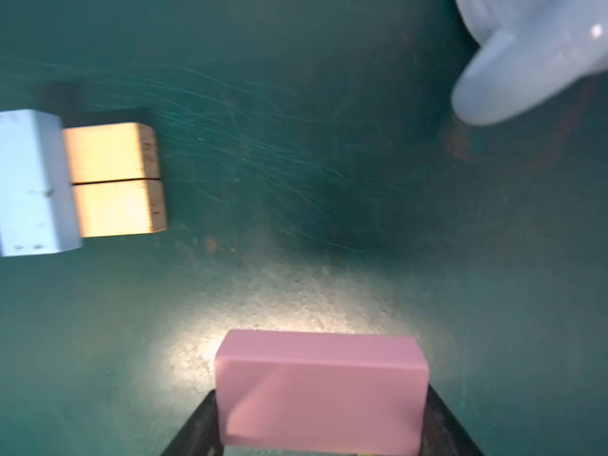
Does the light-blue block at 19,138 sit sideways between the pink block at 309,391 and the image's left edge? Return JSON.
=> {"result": "yes"}
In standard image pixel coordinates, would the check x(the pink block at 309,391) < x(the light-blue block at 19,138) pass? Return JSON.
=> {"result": "no"}
